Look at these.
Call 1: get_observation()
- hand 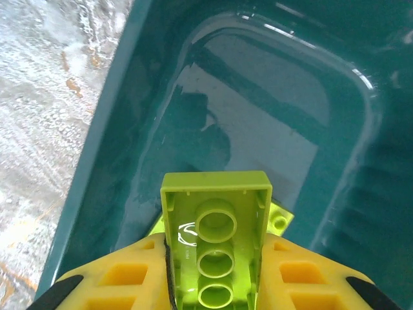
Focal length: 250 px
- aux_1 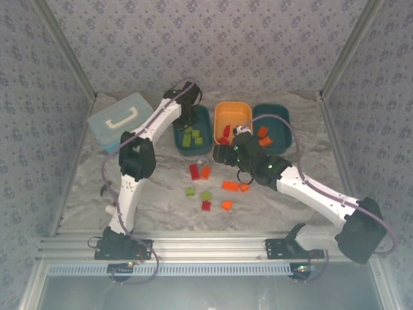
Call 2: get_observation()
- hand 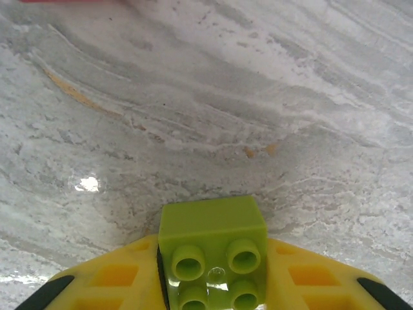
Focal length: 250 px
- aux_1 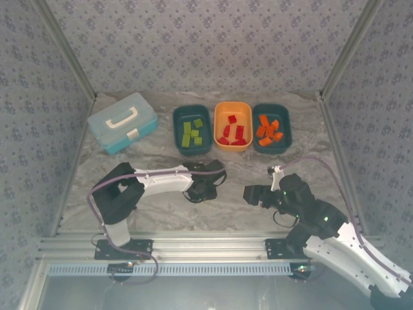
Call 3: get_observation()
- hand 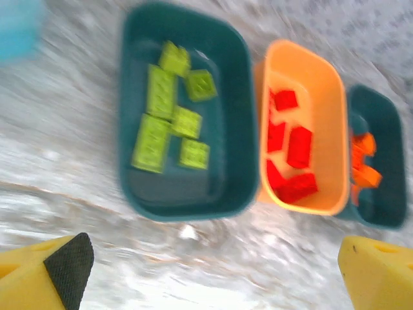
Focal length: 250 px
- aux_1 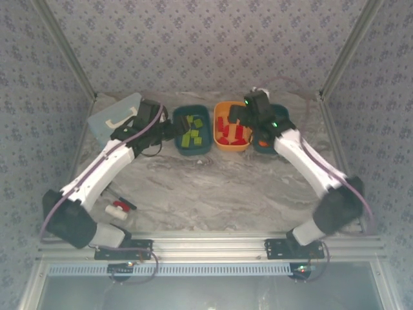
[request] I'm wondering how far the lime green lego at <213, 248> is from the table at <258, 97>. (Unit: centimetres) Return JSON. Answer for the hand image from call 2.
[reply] {"result_cm": 4.9}
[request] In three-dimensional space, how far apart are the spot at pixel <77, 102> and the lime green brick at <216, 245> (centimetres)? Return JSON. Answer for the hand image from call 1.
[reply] {"result_cm": 11.7}
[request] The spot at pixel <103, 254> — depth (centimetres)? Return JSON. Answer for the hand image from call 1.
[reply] {"result_cm": 15.5}
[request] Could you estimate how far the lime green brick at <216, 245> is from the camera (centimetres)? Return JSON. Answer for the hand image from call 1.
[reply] {"result_cm": 8.3}
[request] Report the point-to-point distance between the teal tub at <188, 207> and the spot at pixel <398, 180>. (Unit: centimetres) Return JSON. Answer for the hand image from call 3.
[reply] {"result_cm": 40.3}
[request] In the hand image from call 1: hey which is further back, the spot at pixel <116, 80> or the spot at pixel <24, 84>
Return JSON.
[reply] {"result": "spot at pixel <24, 84>"}
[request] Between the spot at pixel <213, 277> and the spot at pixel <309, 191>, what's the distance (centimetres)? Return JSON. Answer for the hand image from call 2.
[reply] {"result_cm": 4.7}
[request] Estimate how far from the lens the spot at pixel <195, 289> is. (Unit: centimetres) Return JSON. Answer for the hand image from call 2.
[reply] {"result_cm": 7.7}
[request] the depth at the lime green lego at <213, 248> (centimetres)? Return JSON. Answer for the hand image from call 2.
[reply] {"result_cm": 7.5}
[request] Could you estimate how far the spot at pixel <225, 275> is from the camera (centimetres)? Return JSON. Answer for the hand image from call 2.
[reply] {"result_cm": 7.8}
